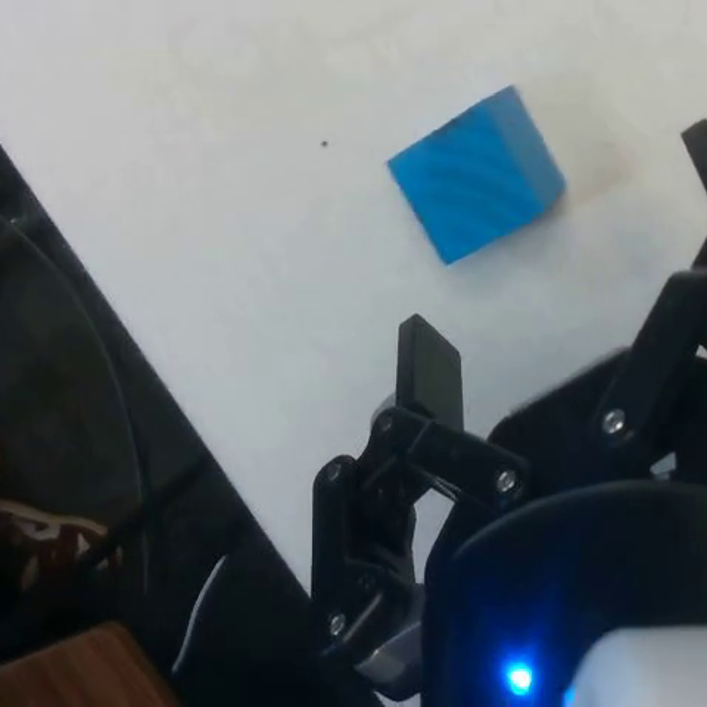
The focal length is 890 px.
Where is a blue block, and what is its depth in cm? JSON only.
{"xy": [480, 177], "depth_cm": 35.2}
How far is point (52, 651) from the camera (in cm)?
69.2
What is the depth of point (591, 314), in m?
0.412
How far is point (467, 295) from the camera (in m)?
0.428
